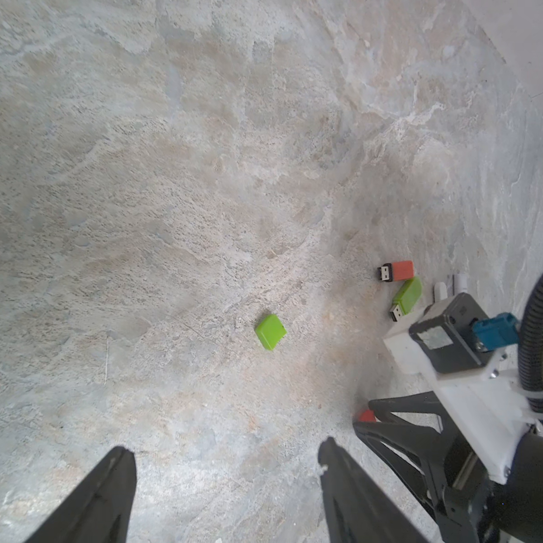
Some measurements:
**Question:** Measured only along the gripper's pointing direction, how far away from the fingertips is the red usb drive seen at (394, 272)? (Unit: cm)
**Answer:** Approx. 19.9 cm

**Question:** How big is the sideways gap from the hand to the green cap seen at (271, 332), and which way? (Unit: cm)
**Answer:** 2.8 cm right

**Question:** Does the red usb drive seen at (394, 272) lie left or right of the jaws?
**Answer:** Right

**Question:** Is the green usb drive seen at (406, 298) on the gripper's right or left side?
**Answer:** Right

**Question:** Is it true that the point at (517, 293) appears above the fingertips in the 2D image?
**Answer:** Yep

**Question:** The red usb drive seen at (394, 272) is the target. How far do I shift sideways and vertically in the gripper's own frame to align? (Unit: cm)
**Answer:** 15.7 cm right; 3.2 cm down

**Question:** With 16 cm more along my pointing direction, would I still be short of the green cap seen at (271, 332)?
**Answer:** Nope

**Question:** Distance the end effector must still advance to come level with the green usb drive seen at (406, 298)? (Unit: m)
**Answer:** Approx. 0.195 m

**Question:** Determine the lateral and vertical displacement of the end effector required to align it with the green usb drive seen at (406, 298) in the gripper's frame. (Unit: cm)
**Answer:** 17.2 cm right; 5.7 cm down

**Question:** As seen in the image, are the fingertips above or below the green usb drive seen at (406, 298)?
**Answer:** Below

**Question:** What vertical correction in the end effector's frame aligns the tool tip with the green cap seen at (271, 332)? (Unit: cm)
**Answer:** 3.3 cm down

